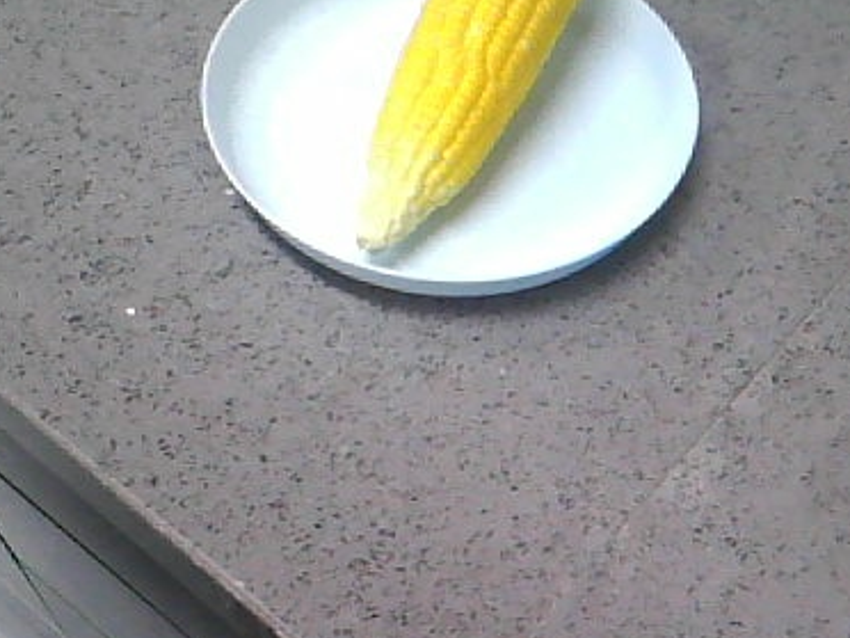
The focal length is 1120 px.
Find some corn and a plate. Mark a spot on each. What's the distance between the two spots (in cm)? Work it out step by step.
Corn: pixel (499, 8), depth ≈ 40.1 cm
Plate: pixel (595, 152), depth ≈ 43.5 cm
Gap in the image plane ≈ 5.7 cm
Depth gap = 43.5 - 40.1 = 3.4 cm
Straight-line distance = √(gap in the image plane² + depth gap²) = √(5.7² + 3.4²) = 6.6 cm
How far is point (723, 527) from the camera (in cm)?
35.9
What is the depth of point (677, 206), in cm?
42.6
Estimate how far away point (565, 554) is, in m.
0.35
